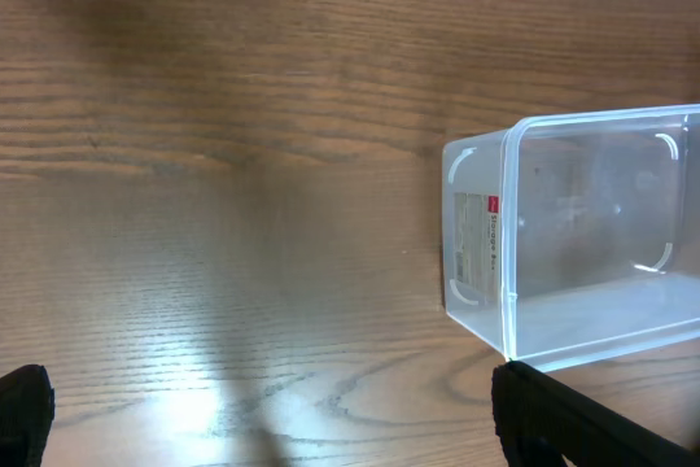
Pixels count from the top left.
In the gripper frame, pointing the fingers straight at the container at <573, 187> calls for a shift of 28.1 centimeters right and 6.8 centimeters down.
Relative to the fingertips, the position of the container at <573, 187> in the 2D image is higher.
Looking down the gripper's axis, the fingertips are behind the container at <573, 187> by 32.2 centimeters.
